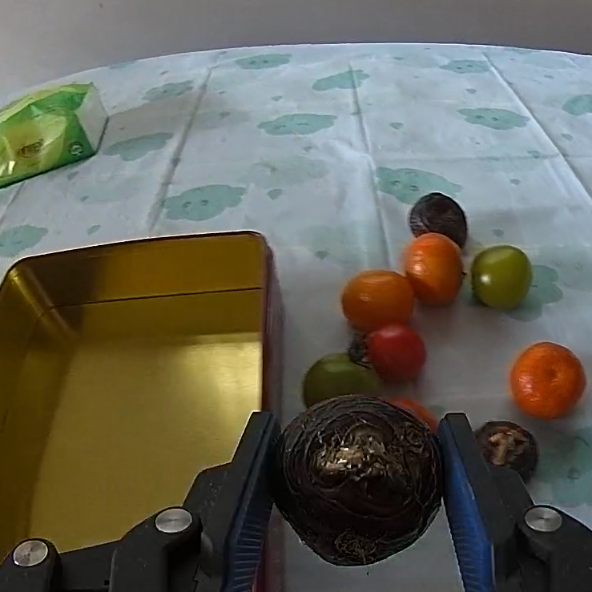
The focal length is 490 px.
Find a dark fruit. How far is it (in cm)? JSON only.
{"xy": [356, 470], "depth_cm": 9.8}
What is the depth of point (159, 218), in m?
0.353
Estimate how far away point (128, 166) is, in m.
0.407
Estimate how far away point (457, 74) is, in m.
0.511
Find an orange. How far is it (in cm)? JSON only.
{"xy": [547, 376], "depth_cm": 22.2}
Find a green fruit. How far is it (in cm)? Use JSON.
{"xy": [503, 271], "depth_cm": 26.7}
